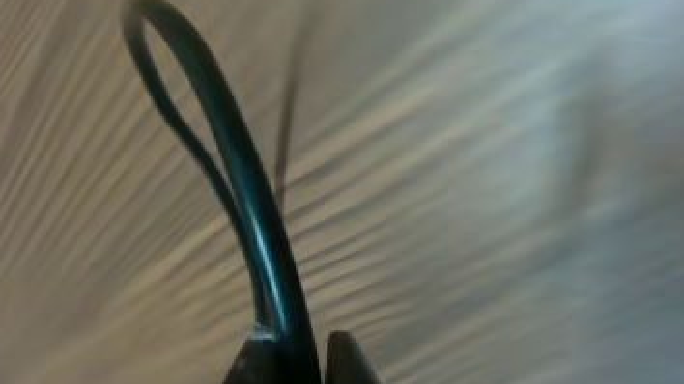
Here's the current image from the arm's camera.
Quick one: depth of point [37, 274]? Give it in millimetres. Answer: Depth: 343 millimetres.
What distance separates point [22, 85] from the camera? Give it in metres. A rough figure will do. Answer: That's 0.30 metres.
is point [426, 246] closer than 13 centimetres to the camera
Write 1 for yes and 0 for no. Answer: 0
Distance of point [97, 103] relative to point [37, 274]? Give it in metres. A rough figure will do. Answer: 0.12 metres
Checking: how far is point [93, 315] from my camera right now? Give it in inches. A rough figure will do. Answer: About 13 inches from the camera.
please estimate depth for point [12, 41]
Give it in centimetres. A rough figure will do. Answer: It's roughly 30 centimetres from the lens.
